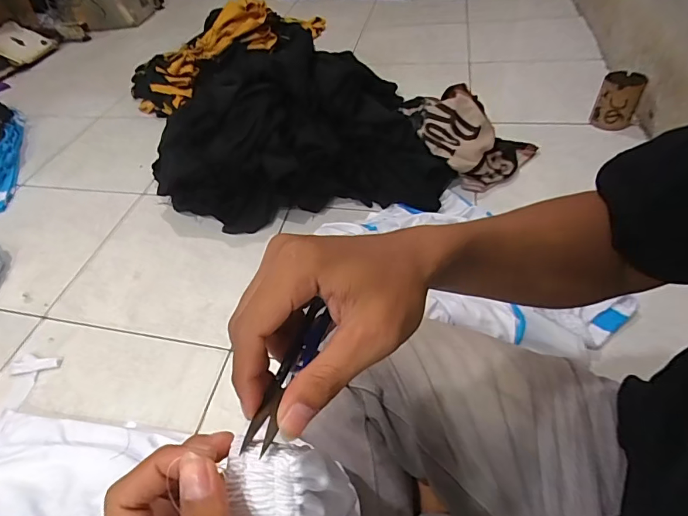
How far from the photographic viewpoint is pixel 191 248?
0.906 metres

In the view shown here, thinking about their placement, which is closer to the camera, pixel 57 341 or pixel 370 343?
pixel 370 343

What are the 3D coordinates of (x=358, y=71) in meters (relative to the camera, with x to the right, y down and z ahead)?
(0.028, -0.448, 1.041)

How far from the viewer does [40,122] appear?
55.34 inches

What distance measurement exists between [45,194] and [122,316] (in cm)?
54.7

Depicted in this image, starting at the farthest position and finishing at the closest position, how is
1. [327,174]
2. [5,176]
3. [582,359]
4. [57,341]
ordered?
[5,176] > [327,174] > [57,341] > [582,359]

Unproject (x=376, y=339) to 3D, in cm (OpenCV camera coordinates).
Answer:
(1.4, 3.9, 21.5)

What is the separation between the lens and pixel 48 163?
117.0cm

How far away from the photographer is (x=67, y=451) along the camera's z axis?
1.916ft

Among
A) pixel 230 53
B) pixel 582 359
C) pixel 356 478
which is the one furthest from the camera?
pixel 230 53

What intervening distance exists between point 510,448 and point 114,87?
1.772 metres

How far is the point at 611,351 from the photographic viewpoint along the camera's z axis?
70.2cm

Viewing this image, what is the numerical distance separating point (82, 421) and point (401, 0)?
72.95 inches

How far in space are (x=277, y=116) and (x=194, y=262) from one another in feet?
1.171

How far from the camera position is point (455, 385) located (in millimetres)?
487

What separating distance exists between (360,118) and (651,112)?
0.614 meters

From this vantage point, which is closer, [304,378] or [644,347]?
[304,378]

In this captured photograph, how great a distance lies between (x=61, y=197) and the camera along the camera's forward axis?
3.477 ft

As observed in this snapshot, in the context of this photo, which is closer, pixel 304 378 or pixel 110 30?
pixel 304 378

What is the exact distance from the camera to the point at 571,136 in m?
1.091

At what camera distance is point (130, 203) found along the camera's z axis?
1.026 m

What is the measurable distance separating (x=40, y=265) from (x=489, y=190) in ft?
3.244

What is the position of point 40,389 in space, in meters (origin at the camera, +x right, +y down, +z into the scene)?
(-0.511, 0.220, 0.677)
